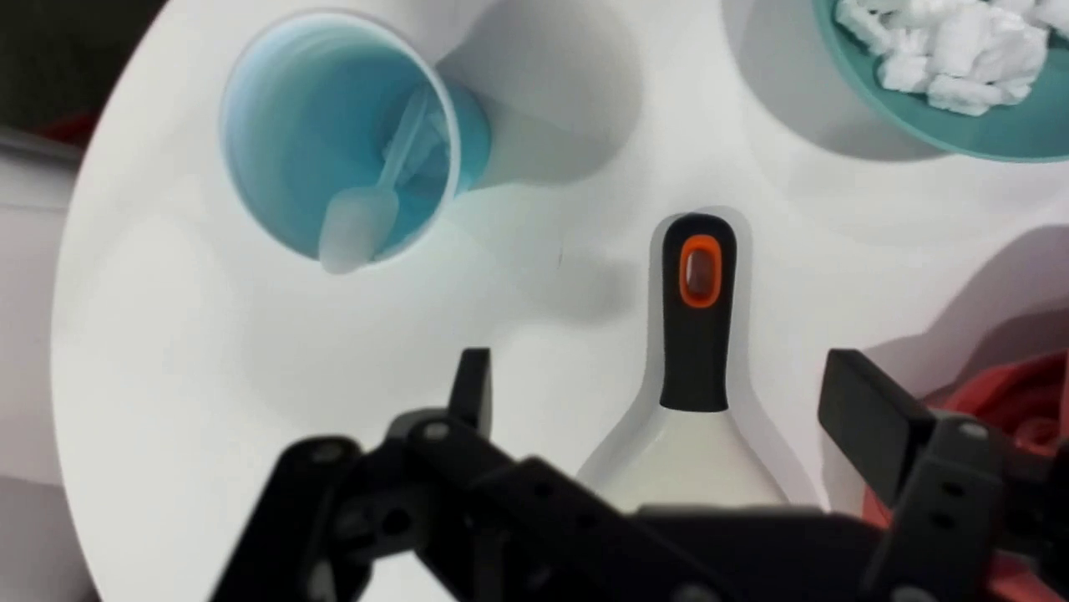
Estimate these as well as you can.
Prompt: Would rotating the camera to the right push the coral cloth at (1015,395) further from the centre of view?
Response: no

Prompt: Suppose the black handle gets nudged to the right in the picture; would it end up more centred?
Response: no

